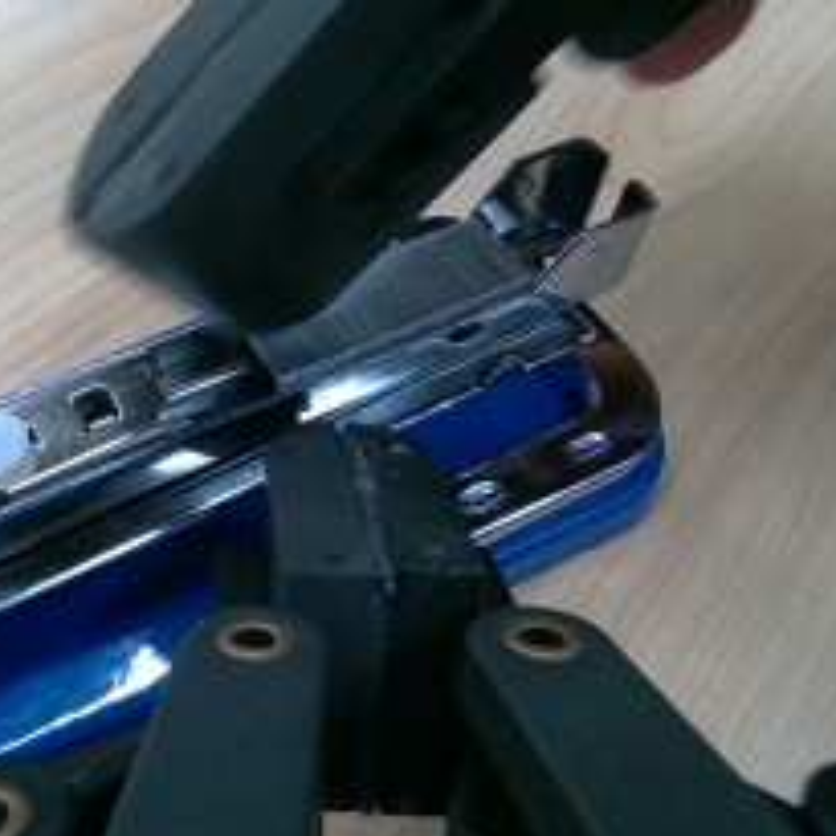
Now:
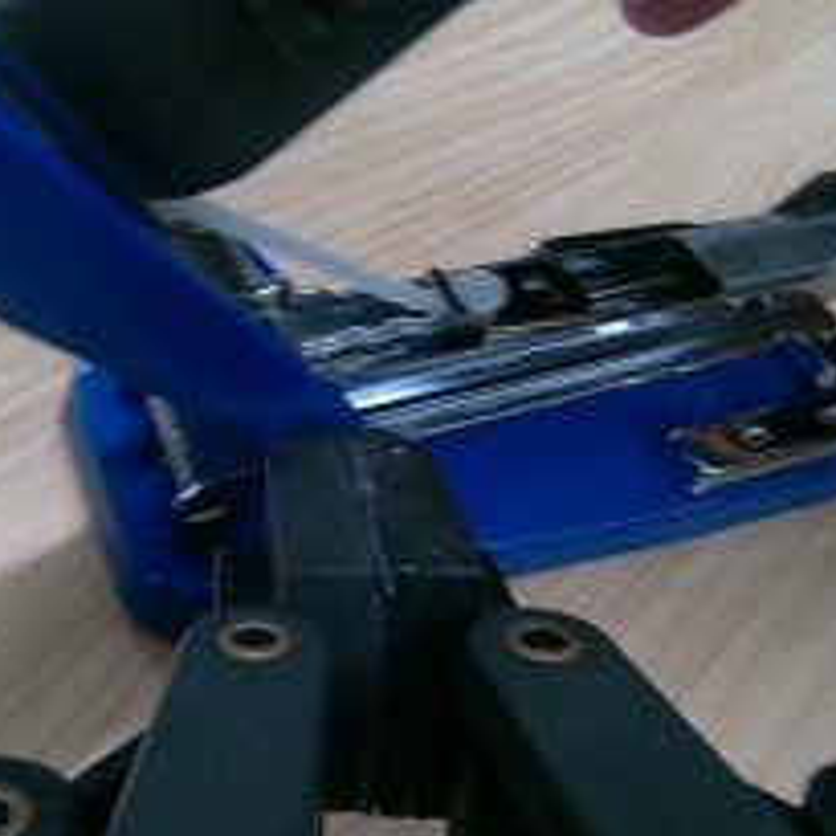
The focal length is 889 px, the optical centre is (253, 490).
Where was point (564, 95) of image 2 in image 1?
hidden
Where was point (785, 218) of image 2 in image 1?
[490, 215]
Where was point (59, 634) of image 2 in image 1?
out of view
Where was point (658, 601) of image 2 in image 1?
hidden
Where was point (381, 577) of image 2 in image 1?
on the gripper
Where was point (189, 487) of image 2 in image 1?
out of view
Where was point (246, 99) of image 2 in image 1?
on the gripper
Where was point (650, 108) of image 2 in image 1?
hidden
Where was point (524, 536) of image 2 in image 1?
hidden
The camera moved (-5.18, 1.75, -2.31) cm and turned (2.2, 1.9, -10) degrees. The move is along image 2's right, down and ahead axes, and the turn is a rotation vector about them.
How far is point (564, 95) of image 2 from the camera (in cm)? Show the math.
In image 1: hidden, so can't triangulate
Estimated depth ~ 22.2 cm
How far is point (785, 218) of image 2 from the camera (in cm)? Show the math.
In image 1: (490, 215)
Lens distortion: small
Corrected for the turn = (490, 215) rotated by (-2.2, -1.9, 10) degrees = (497, 296)
Disparity in x = 497 - 785 = -288 px
Pixels from centre = 497 - 253 = 244 px
Depth = (focal length * move right - pixels from centre * move ahead) / disparity = (889 * (-5.18) - 244 * (-2.31)) / (-288) = (-4605.02 - (-563.64)) / (-288) = -4041.38 / (-288) = 14.0 cm
